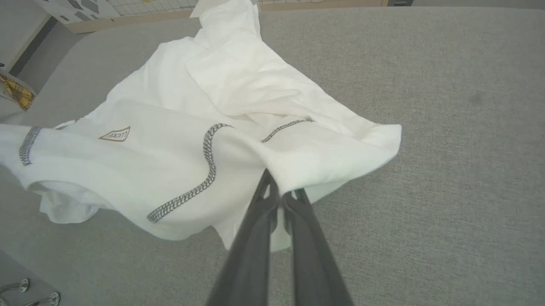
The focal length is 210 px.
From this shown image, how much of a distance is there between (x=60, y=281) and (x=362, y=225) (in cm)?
38.5

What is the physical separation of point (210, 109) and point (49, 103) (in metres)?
0.406

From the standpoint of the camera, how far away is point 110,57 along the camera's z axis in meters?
0.400

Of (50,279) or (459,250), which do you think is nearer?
(459,250)

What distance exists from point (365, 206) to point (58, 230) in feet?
1.310

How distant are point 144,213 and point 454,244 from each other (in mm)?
257

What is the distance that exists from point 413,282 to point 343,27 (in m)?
0.300

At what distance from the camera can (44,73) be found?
1140mm

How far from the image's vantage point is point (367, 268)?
0.589 ft

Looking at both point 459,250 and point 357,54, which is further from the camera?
point 357,54

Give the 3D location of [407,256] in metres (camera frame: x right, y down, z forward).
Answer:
(0.115, 0.089, 0.174)

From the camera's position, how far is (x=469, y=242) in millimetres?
166

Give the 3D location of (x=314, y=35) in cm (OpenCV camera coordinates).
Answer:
(5.8, -16.2, 28.7)

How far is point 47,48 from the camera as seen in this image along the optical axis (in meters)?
1.237

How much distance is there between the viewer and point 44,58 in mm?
1204

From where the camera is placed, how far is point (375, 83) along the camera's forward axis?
23.4 cm

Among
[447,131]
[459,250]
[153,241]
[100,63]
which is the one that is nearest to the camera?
[459,250]

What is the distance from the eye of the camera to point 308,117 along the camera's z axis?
0.201m

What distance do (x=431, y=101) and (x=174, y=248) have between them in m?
0.319

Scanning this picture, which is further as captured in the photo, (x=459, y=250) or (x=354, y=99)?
(x=354, y=99)

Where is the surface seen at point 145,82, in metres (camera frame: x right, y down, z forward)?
(-0.182, -0.101, 0.298)

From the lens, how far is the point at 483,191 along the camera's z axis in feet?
0.567

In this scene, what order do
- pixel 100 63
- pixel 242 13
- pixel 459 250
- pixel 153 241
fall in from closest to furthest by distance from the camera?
pixel 459 250 < pixel 153 241 < pixel 242 13 < pixel 100 63
